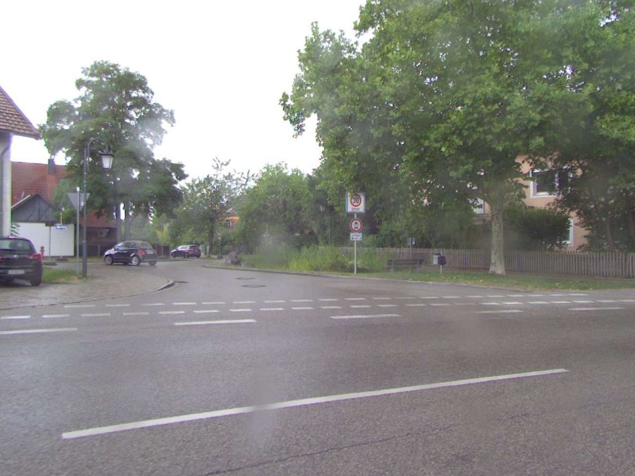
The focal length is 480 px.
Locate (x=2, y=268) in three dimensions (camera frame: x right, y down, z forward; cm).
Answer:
(-875, 83, 1239)

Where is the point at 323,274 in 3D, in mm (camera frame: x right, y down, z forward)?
(198, 1374, 18820)

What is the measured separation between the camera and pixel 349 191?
20.6 meters

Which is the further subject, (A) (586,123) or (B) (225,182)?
(B) (225,182)

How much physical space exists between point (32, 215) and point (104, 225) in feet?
31.5

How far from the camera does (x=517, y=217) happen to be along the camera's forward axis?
24550 millimetres

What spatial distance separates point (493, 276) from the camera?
17007mm

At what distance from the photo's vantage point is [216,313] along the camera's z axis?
28.3ft

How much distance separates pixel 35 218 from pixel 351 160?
30806 mm

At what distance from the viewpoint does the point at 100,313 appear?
814 centimetres

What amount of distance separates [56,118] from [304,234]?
1167 inches

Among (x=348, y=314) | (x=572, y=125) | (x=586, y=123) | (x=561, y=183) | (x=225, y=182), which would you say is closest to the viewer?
(x=348, y=314)

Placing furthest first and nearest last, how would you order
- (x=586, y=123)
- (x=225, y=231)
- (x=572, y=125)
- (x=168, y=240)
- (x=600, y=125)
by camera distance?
(x=168, y=240) → (x=225, y=231) → (x=572, y=125) → (x=586, y=123) → (x=600, y=125)

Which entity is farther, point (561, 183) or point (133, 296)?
point (561, 183)

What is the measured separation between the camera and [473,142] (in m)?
16.5

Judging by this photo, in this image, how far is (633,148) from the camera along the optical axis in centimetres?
1707

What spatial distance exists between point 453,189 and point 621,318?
10346mm

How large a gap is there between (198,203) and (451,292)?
104ft

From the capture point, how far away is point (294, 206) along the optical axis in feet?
186

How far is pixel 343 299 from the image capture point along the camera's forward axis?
432 inches

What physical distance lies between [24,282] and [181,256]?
2611 cm

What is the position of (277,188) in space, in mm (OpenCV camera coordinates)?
(-4657, -5531, 54255)

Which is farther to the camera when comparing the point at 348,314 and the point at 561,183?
the point at 561,183
